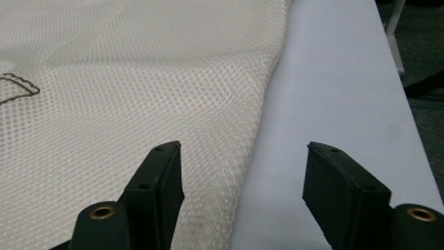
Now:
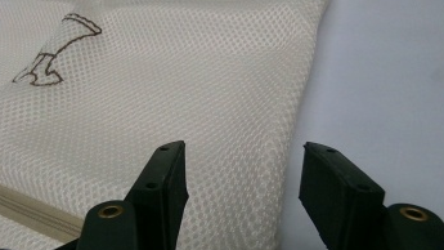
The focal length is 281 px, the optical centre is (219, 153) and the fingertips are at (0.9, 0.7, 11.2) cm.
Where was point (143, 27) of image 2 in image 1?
[84, 87]
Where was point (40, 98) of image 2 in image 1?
out of view
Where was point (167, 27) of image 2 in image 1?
[109, 86]
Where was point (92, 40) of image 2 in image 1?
[26, 101]
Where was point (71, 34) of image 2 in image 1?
[2, 95]
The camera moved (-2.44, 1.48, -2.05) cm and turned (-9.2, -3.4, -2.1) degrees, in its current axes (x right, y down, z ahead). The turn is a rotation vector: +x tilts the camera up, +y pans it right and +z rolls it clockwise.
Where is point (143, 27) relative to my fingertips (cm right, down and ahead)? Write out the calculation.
Same point in image 1: (84, 87)
Lens distortion: small
Without the rotation = (84, 87) rotated by (9.2, 3.4, 2.1) degrees = (101, 35)
Parallax in x = 101 − 143 = -42 px
Pixels from centre = 101 − 219 = -118 px
Depth = (focal length × move right − pixels from centre × move ahead) / parallax = (281 × (-2.44) − (-118) × (-2.05)) / (-42) = (-685.64 − 241.9) / (-42) = -927.54 / (-42) = 22.1 cm
Right of the camera = (x − centre x) × depth / focal length = (143 − 219) × 22.1 / 281 = -6.0 cm
Down from the camera = (y − centre y) × depth / focal length = (27 − 153) × 22.1 / 281 = -9.9 cm
From the fingertips = (right, down, depth) − fingertips = (-6.0, -9.9, 22.1) − (0.9, 0.7, 11.2) = (-6.9, -10.6, 10.9) cm
Between the fingers? no
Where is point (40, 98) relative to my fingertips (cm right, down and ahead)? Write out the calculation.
Same point in image 1: out of view, so can't triangulate
Estimated depth ≈ 19.4 cm
Right of the camera = (x − centre x) × depth / focal length = (40 − 219) × 19.4 / 281 = -12.4 cm
Down from the camera = (y − centre y) × depth / focal length = (98 − 153) × 19.4 / 281 = -3.8 cm
From the fingertips = (right, down, depth) − fingertips = (-12.4, -3.8, 19.4) − (0.9, 0.7, 11.2) = (-13.3, -4.5, 8.2) cm
Between the fingers? no
